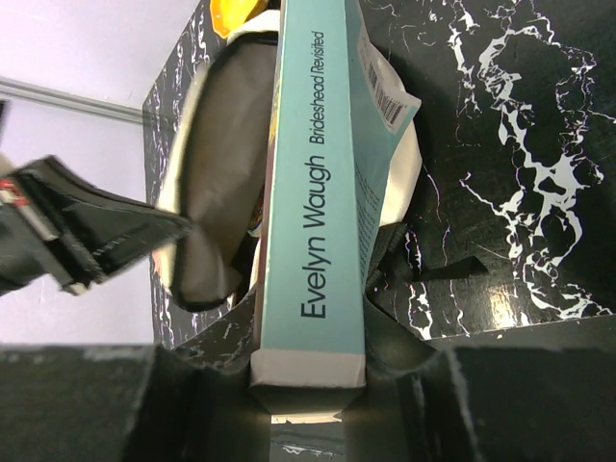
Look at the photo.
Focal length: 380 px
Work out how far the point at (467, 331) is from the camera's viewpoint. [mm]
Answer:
approximately 300 millimeters
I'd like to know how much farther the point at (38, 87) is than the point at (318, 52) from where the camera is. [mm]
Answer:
approximately 781 millimeters
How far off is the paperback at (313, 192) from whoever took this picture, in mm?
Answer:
approximately 85 millimeters
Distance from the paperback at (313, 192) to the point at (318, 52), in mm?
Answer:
approximately 51 millimeters
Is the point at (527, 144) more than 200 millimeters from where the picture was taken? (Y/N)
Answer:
Y
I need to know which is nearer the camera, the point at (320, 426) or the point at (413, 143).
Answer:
the point at (413, 143)
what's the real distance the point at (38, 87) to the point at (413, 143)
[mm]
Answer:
approximately 971 millimeters
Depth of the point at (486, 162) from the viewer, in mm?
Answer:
approximately 293 millimeters
